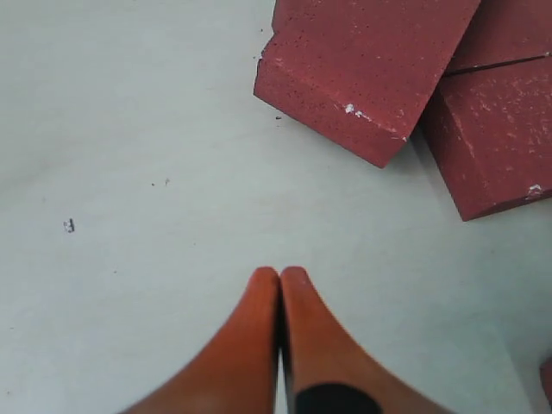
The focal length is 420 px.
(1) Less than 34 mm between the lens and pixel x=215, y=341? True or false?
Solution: False
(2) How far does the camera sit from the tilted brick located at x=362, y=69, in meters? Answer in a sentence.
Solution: Seen from the camera, the tilted brick located at x=362, y=69 lies at a depth of 0.314 m.
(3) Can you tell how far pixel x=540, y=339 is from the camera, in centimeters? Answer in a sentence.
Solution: Seen from the camera, pixel x=540, y=339 lies at a depth of 34.9 cm.
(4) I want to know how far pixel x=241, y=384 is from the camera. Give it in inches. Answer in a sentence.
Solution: From the viewpoint of this photo, pixel x=241, y=384 is 2.6 in away.
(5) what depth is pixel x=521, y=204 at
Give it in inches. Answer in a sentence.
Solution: Relative to the camera, pixel x=521, y=204 sits at a depth of 14.9 in.
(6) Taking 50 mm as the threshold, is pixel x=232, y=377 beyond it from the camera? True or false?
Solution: True
